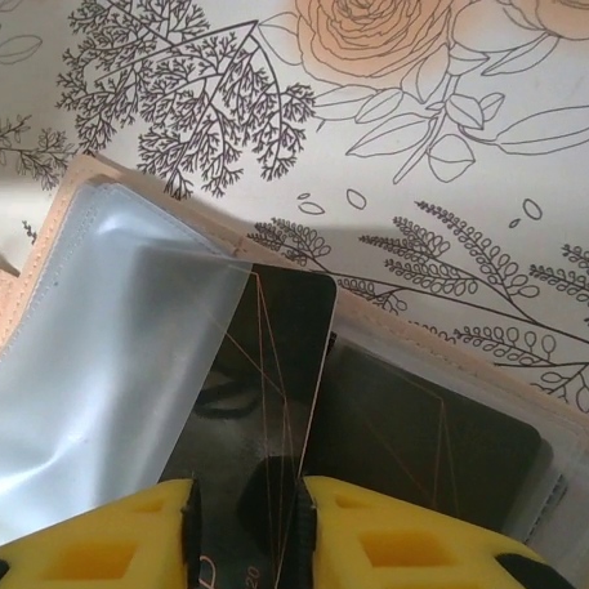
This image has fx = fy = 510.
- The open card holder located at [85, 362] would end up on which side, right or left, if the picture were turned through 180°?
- Right
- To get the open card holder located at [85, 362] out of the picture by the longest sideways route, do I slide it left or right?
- Right
